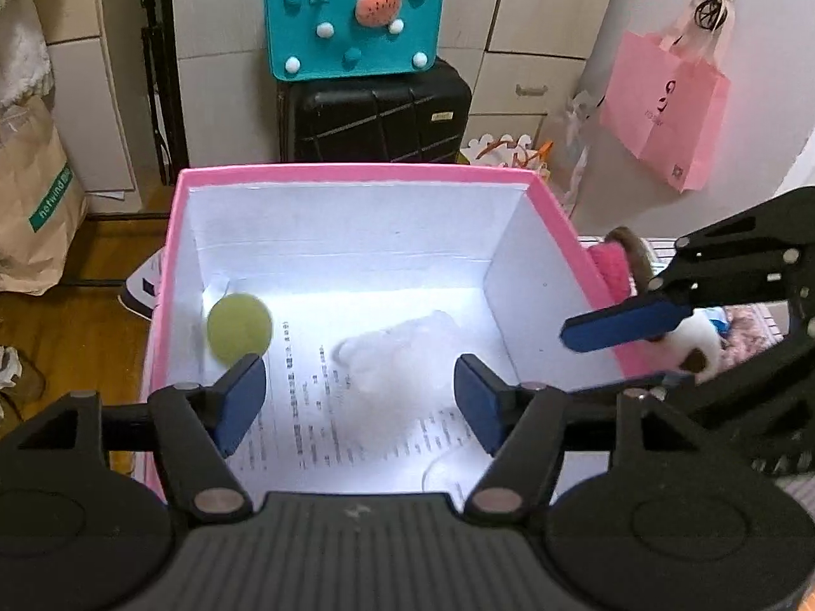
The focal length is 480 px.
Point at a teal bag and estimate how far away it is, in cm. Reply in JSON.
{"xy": [350, 11], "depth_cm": 69.3}
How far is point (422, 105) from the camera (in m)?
0.835
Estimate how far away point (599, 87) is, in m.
1.096
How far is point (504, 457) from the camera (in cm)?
7.4
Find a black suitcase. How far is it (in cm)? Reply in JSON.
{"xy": [411, 117], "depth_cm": 84.7}
